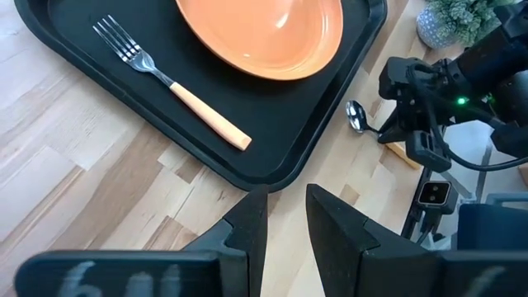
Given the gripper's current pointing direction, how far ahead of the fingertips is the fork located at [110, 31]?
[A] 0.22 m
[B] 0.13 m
A
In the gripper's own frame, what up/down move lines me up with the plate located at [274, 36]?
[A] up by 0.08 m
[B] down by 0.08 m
A
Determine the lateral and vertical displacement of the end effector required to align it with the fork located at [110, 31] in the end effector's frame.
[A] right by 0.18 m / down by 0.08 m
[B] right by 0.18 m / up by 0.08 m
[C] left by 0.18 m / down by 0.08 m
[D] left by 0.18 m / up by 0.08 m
D
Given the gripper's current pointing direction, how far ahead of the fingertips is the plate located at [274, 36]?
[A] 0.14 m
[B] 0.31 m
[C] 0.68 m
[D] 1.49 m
B
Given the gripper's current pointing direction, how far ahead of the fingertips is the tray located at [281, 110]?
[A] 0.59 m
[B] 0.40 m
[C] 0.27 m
C
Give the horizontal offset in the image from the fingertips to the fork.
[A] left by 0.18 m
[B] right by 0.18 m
A
